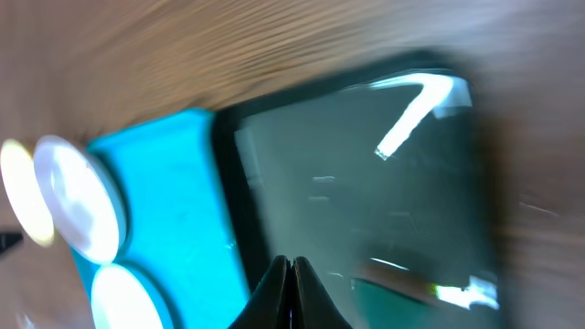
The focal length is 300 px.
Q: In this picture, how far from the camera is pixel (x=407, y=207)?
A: Roughly 20.9 cm.
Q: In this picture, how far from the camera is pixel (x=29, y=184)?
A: Roughly 53.2 cm.
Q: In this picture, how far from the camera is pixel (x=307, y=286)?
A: Roughly 7.1 cm.
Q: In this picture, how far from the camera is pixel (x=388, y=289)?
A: Roughly 20.2 cm.
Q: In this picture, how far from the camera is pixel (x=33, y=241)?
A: Roughly 60.5 cm.
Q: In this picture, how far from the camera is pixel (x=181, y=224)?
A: Roughly 34.1 cm.
